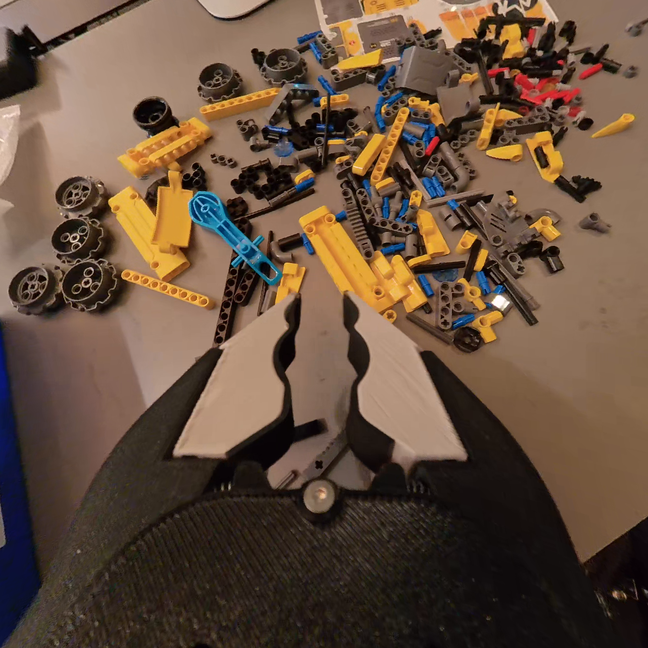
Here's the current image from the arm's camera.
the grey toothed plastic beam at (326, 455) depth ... 153 mm
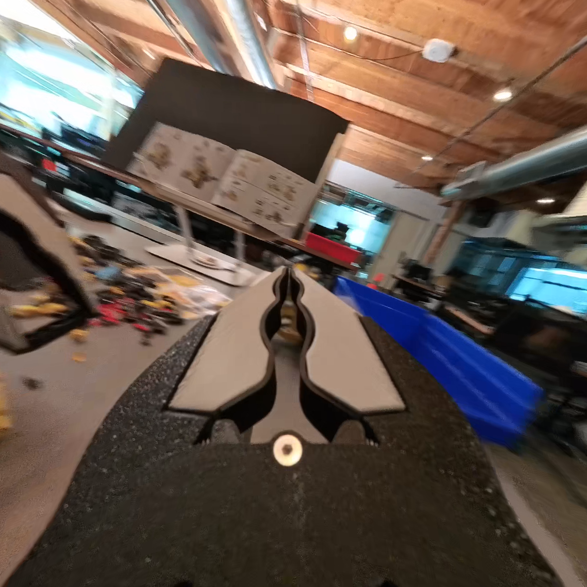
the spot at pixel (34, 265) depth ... 160 mm
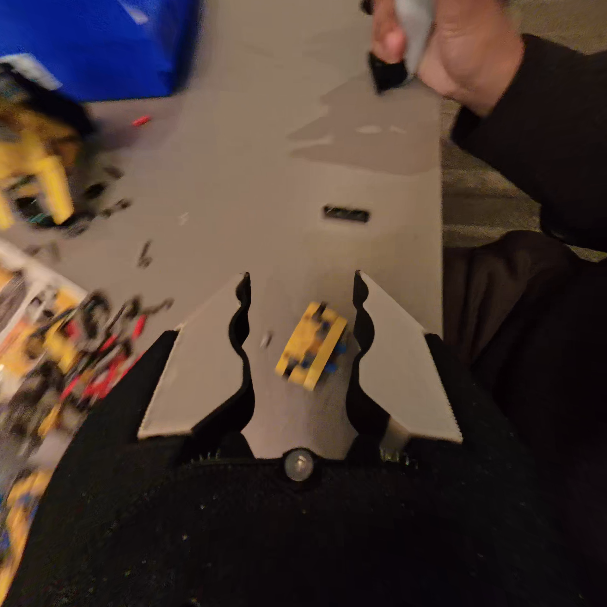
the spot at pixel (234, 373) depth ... 77 mm
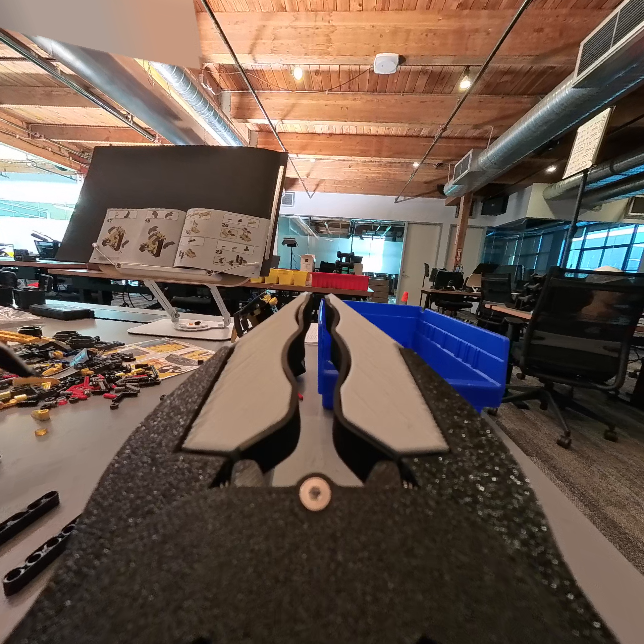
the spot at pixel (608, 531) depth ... 1017 mm
